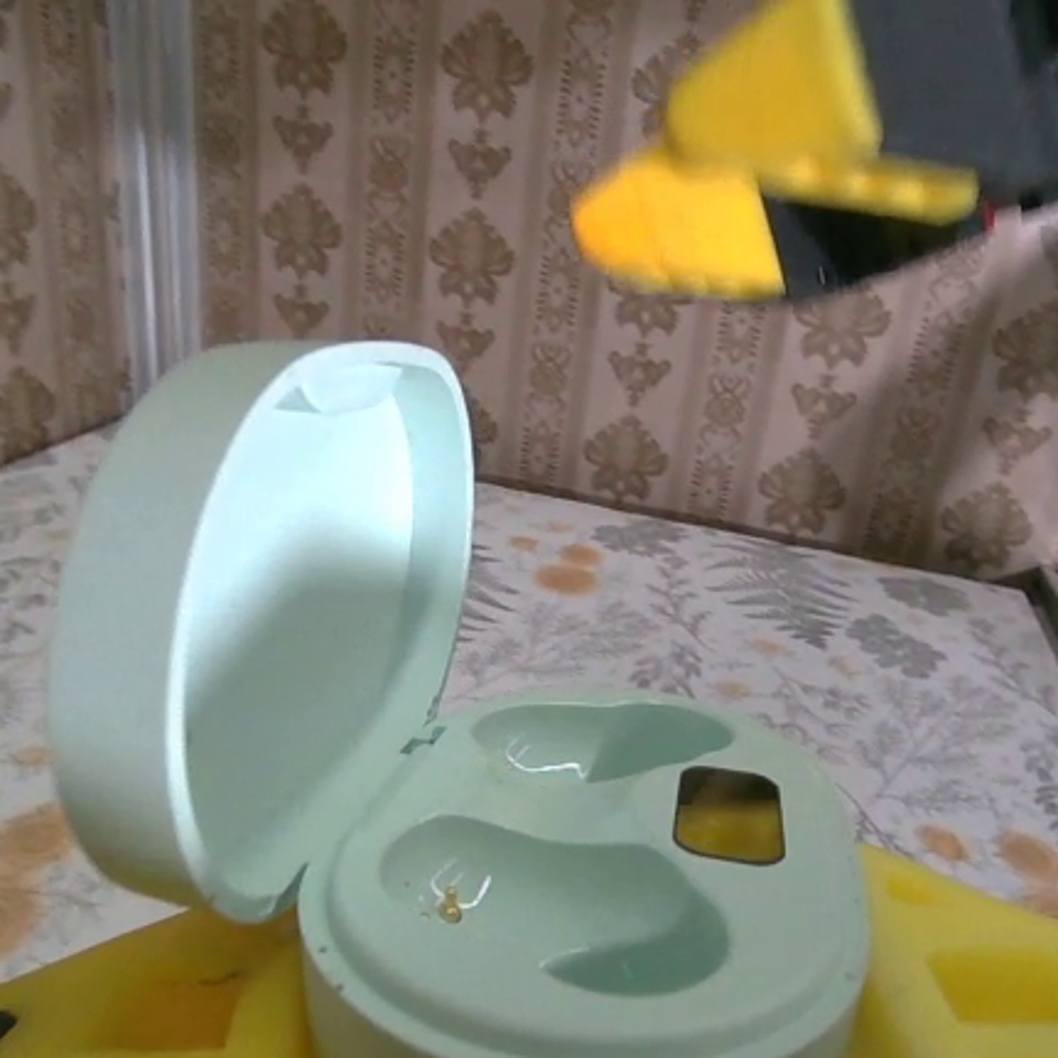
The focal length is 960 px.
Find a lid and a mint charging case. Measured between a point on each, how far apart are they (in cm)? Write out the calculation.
Lid: pixel (261, 597), depth ≈ 7.6 cm
Mint charging case: pixel (529, 965), depth ≈ 5.6 cm
Gap in the image plane ≈ 3.1 cm
Depth gap = 7.6 - 5.6 = 2.0 cm
Distance = √(gap in the image plane² + depth gap²) = √(3.1² + 2.0²) = 3.7 cm
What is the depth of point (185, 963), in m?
0.068
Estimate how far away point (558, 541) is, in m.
0.656
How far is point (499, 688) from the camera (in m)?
0.481
